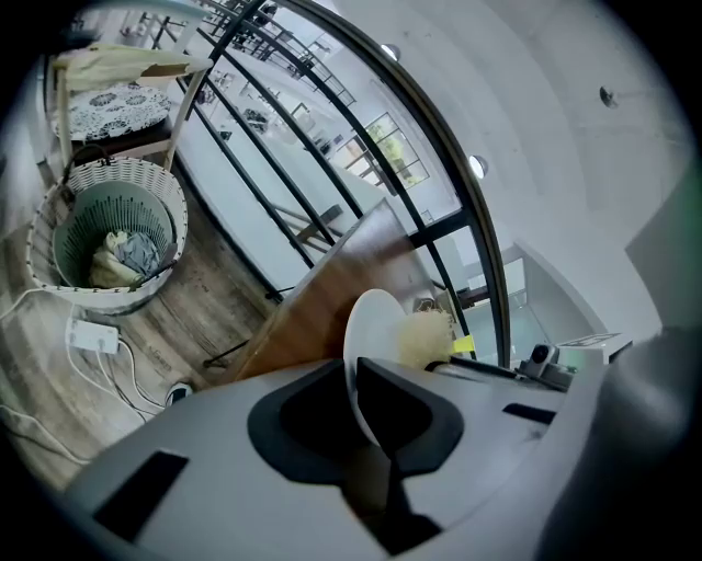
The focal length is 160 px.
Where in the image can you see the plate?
(372, 329)

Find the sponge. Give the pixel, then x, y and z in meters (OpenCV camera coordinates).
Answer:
(423, 339), at (0.047, 0.038, 0.098)

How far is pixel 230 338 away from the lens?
2.061 ft

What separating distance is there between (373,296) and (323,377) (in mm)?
88

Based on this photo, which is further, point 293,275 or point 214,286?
point 293,275

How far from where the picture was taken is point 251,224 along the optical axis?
730mm

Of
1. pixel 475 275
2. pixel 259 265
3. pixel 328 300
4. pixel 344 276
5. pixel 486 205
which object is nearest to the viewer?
pixel 328 300

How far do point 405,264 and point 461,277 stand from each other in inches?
108.89

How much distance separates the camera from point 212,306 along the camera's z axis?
1.990ft

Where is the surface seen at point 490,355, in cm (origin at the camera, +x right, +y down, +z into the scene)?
(290.1, 157.1, 265.5)

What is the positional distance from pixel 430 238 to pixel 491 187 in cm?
447.3

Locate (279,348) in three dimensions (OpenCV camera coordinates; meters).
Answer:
(-0.044, 0.043, 0.094)

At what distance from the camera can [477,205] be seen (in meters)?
0.444

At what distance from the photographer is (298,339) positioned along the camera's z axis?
0.326 feet

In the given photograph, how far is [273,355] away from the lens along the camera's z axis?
89 mm

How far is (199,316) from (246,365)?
0.742 meters

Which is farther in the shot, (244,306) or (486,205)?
(244,306)

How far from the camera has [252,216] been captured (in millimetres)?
715

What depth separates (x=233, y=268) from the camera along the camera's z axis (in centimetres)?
73.7
